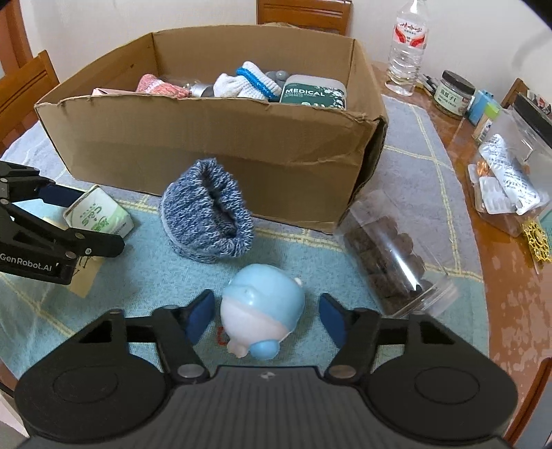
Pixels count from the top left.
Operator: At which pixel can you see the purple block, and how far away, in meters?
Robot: not visible
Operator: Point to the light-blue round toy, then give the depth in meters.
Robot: (262, 305), 0.118 meters
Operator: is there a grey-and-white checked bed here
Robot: no
